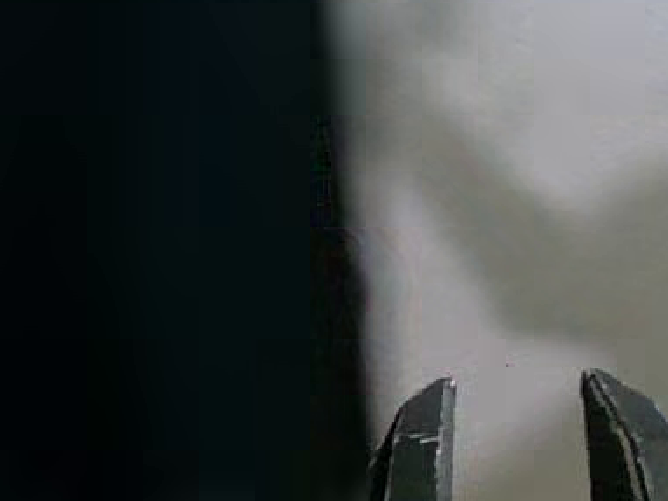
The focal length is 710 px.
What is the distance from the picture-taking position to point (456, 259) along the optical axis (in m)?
0.609

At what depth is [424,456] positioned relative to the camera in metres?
0.084

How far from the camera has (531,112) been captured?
54.7cm

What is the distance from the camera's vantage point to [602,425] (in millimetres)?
88

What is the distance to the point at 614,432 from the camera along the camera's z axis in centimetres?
8.4

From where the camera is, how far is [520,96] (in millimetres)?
547

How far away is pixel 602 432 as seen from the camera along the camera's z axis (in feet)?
0.287
